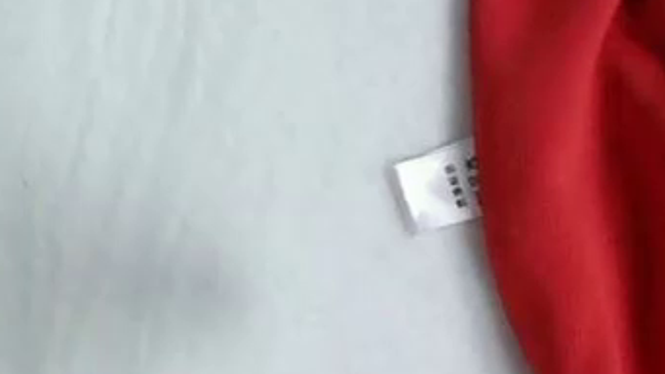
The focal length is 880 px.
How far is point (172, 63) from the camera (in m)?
0.180
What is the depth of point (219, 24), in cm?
18.0
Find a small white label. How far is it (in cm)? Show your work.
Position in the image: (441, 186)
Endpoints: (399, 202), (476, 176)
Apparent size = sqrt((476 - 399)^2 + (202 - 176)^2) = 81 px
True size: about 1.7 cm
Distance = focal length * true size / apparent size = 880 * 1.7 / 81 = 18.5 cm
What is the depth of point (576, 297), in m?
0.172
